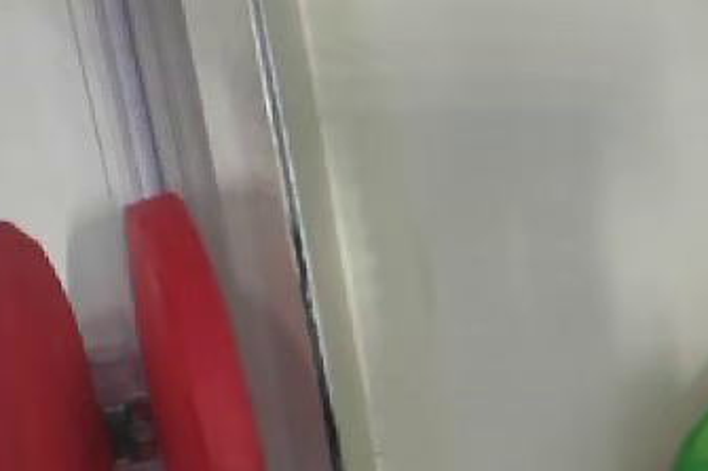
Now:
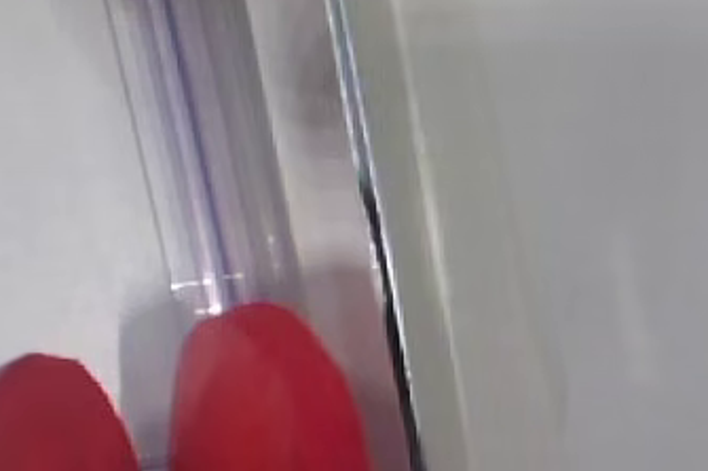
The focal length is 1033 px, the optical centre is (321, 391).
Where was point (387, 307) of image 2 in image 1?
[293, 223]
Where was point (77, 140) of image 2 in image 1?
[35, 78]
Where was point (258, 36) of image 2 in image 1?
out of view
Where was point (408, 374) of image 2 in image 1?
[308, 278]
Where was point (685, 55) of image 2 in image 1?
[525, 25]
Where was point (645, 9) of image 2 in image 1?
out of view
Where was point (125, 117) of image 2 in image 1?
[76, 60]
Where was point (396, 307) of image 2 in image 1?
[297, 221]
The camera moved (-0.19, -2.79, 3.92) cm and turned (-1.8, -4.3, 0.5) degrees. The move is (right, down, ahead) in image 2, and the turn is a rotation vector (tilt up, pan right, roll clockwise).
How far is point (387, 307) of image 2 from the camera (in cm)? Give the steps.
Match in image 1: (293, 223)
Lens distortion: small
Corrected for the turn = (293, 223) rotated by (1.8, 4.3, -0.5) degrees = (369, 189)
Disparity in y = 189 - 307 = -118 px
Pixels from centre = 189 - 391 = -202 px
Depth = (focal length × move down - pixels from centre × move ahead) / disparity = (1033 × (-2.79) - (-202) × 3.92) / (-118) = (-2882.07 - (-791.84)) / (-118) = -2090.23 / (-118) = 17.7 cm
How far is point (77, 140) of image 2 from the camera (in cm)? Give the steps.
Match in image 1: (35, 78)
Lens distortion: small
Corrected for the turn = (35, 78) rotated by (1.8, 4.3, -0.5) degrees = (112, 50)
Disparity in y = 50 - 140 = -90 px
Pixels from centre = 50 - 391 = -341 px
Depth = (focal length × move down - pixels from centre × move ahead) / disparity = (1033 × (-2.79) - (-341) × 3.92) / (-90) = (-2882.07 - (-1336.72)) / (-90) = -1545.35 / (-90) = 17.2 cm
